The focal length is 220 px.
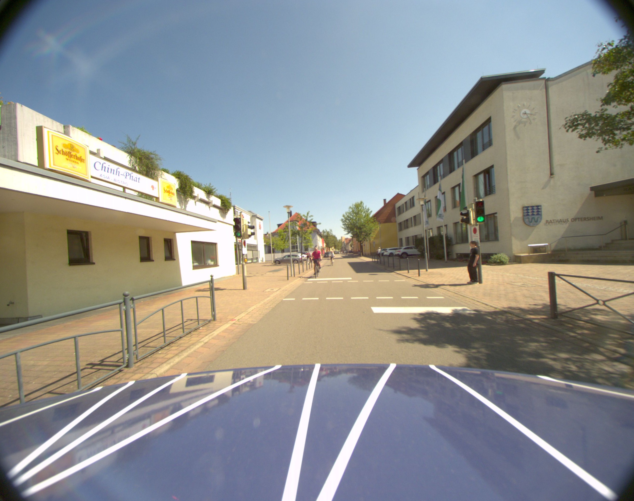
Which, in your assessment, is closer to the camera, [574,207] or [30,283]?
[30,283]

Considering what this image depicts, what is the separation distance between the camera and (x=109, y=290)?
731 centimetres

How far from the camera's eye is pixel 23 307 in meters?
5.27

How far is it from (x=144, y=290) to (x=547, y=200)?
21883mm

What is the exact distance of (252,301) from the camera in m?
7.52

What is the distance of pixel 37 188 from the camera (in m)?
4.01

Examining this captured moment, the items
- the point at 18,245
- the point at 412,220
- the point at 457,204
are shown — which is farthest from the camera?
the point at 412,220

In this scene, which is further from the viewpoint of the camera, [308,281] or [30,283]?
[308,281]

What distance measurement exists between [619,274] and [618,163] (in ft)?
32.6

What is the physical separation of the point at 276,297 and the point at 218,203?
9.48 m

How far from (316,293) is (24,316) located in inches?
305

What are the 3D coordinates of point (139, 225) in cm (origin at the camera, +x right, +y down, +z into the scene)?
(-588, -89, 734)

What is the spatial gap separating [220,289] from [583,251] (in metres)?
20.9

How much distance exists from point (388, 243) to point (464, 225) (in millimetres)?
41393

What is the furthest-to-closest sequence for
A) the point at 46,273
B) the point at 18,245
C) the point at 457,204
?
the point at 457,204 > the point at 46,273 > the point at 18,245

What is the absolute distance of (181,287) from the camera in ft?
35.5

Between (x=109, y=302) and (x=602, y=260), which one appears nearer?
(x=109, y=302)

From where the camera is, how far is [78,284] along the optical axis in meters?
6.43

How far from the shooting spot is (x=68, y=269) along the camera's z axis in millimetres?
6271

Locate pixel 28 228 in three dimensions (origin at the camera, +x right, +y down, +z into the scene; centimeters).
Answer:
(-705, -61, 543)

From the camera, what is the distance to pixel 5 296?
17.4ft

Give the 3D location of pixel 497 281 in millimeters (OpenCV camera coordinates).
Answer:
(7546, 1186, 9394)

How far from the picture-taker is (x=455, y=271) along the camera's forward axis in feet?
44.0
